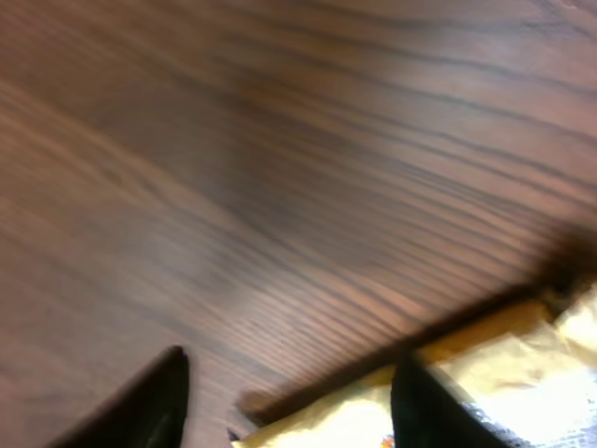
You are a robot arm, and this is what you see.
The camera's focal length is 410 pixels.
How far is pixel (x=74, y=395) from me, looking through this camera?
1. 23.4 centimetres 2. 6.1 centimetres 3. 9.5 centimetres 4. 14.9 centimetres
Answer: 1
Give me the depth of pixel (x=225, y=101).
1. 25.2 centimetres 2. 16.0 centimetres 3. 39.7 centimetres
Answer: 2
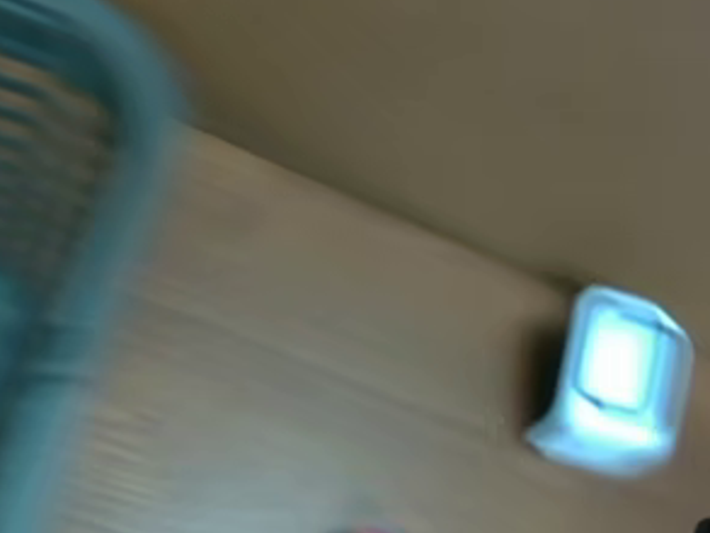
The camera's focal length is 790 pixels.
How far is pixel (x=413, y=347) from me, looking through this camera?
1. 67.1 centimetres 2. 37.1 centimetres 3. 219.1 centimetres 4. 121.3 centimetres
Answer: 1
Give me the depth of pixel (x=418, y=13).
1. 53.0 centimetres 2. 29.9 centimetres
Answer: 1
